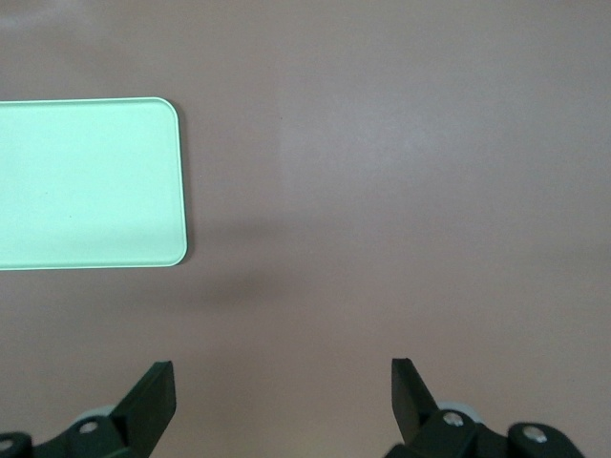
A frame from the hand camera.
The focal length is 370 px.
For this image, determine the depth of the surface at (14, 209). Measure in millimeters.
592
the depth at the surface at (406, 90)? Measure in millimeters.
564
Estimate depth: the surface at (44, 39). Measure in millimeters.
560
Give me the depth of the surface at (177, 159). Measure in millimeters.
581
